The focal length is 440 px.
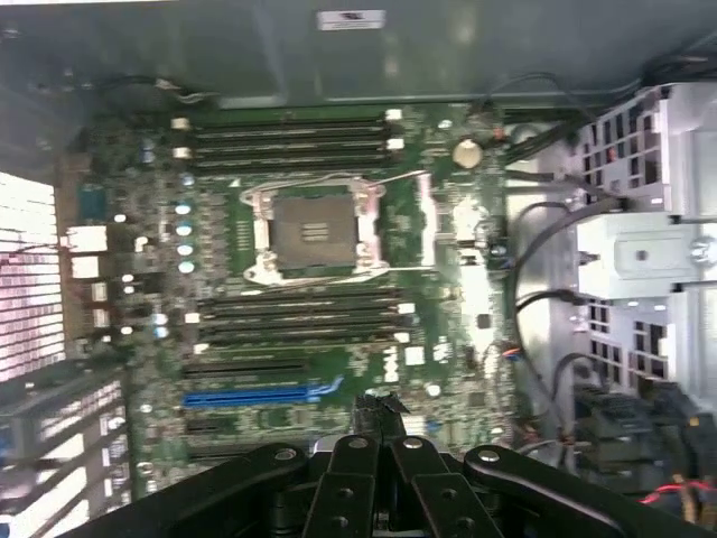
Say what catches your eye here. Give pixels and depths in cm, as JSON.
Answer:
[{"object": "drive cage", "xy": [634, 258], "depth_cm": 24.9}, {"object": "processor socket", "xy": [315, 229], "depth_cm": 31.9}]

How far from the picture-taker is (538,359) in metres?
0.346

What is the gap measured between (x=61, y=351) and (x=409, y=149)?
27.0cm

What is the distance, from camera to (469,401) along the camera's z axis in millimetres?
328

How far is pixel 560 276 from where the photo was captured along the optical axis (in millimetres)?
346

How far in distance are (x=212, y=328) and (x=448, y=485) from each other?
0.257 meters

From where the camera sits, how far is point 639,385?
11.14 inches

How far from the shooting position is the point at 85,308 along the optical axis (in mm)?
297

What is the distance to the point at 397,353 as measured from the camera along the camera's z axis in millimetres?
326

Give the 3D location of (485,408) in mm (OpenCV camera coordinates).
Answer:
(96, 100, 329)

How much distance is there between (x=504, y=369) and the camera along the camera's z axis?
0.329 m

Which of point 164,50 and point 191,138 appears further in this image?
point 191,138

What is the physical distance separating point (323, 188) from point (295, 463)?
24.5 cm

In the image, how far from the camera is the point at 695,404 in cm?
24.3

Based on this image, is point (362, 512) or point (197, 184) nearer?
point (362, 512)

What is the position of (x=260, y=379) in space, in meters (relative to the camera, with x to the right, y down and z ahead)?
(-0.070, 0.076, 0.319)

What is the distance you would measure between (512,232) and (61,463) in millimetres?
329

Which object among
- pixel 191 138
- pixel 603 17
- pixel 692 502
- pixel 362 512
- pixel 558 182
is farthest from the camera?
pixel 558 182
